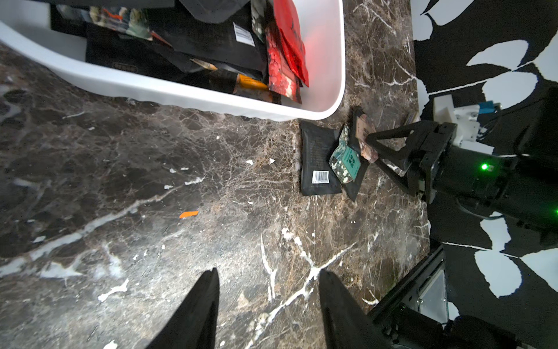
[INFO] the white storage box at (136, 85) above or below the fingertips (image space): above
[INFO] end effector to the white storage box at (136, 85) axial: 43 mm
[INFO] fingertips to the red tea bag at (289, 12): 14 mm right / 127 mm up / 156 mm forward
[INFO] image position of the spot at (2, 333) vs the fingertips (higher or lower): lower
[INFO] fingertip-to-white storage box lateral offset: 69 mm left
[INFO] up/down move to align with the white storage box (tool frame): 79 mm up
